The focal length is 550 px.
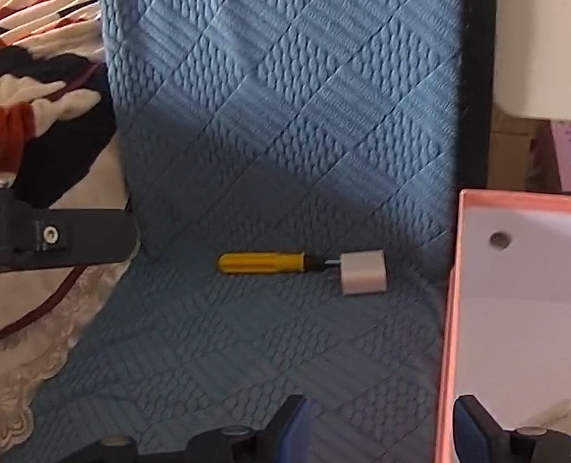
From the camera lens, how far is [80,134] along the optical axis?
1.847 feet

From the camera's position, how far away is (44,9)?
3.286 ft

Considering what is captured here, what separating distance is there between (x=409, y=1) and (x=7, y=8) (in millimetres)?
1066

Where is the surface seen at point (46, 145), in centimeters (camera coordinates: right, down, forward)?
(-25.2, -9.3, 52.9)

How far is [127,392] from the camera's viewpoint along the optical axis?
46.4 centimetres

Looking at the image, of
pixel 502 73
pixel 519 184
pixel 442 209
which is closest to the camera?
pixel 502 73

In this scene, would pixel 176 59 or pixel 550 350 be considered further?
pixel 176 59

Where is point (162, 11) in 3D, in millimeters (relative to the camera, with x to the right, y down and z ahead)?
(-124, -212, 489)

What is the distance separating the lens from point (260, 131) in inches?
20.58

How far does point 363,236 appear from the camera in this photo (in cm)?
54.8

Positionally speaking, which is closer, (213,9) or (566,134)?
(213,9)

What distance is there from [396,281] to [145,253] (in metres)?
0.293

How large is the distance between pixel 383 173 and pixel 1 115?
0.393 m

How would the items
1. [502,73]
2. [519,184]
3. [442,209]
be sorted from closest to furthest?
1. [502,73]
2. [442,209]
3. [519,184]

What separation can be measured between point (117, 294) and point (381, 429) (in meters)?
0.332

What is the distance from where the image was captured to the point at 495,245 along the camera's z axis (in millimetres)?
465

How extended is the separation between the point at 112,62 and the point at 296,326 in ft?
1.074

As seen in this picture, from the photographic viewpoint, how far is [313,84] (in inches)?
19.00

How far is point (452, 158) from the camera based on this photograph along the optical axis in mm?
464

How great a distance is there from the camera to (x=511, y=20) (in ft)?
1.305

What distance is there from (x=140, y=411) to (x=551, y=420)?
33.1cm

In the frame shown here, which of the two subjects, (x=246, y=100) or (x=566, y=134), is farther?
(x=566, y=134)

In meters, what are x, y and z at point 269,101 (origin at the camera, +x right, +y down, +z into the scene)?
(-0.017, -0.122, 0.504)
